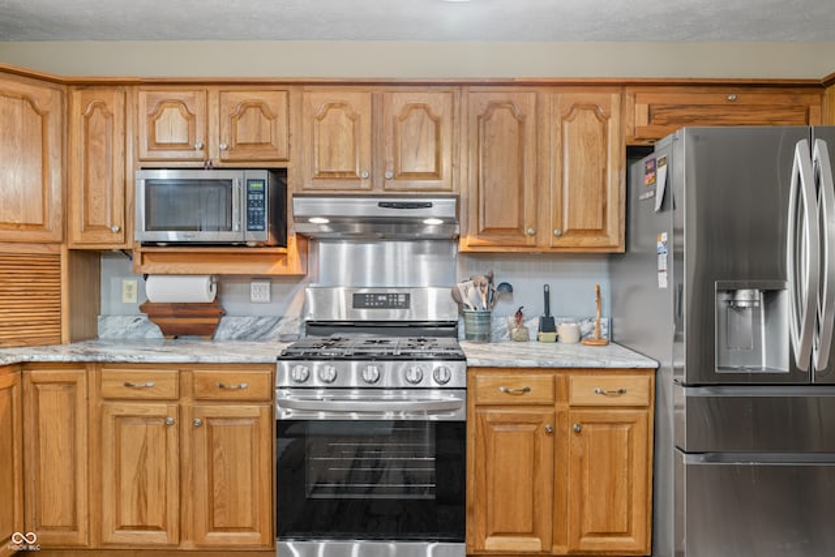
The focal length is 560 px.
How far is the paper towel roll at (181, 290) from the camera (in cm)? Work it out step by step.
Endpoints: (145, 289), (217, 289)
True size ≈ 35.5 cm
Size in pixels = 217 - 145 = 72 px
Depth = focal length * true size / size in pixels = 560 * 35.5 / 72 = 276.1 cm
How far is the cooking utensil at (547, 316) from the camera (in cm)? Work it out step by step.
Endpoints: (545, 283), (547, 332)
True size ≈ 25.4 cm
Size in pixels = sqrt((547 - 545)^2 + (332 - 283)^2) = 49 px
Depth = focal length * true size / size in pixels = 560 * 25.4 / 49 = 290.3 cm
